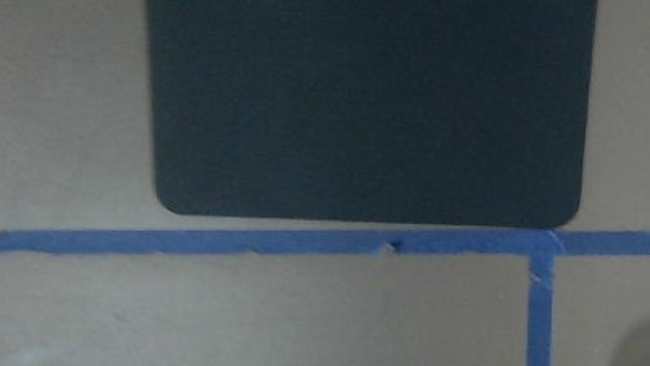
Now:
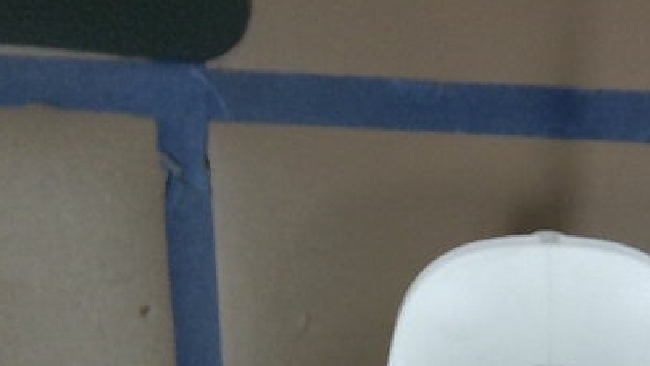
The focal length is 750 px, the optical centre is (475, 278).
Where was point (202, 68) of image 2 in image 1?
[553, 230]
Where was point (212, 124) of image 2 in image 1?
[556, 257]
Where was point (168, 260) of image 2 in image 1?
[528, 325]
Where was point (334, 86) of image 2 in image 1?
[618, 236]
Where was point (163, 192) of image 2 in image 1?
[529, 291]
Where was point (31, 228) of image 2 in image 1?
[459, 312]
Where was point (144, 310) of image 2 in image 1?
[513, 352]
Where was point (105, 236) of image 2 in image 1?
[497, 315]
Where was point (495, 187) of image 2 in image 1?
out of view
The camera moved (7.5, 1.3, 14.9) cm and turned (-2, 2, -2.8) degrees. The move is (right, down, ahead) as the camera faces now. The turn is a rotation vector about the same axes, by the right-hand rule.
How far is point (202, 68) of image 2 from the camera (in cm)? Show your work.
Match in image 1: (553, 230)
Lens distortion: small
With the camera's turn undone = (553, 230) rotated by (2, -2, 2.8) degrees = (530, 207)
Shift in x = 530 − 202 = 328 px
Pixels from centre = 530 − 475 = 55 px
Depth = (focal length × move right − pixels from centre × move ahead) / shift = (750 × 7.5 − 55 × 14.9) / 328 = (5625 − 819.5) / 328 = 4805.5 / 328 = 14.7 cm
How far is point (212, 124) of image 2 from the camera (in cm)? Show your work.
Match in image 1: (556, 257)
Lens distortion: small
With the camera's turn undone = (556, 257) rotated by (2, -2, 2.8) degrees = (531, 234)
Shift in x = 531 − 212 = 319 px
Pixels from centre = 531 − 475 = 56 px
Depth = (focal length × move right − pixels from centre × move ahead) / shift = (750 × 7.5 − 56 × 14.9) / 319 = (5625 − 834.4) / 319 = 4790.6 / 319 = 15.0 cm
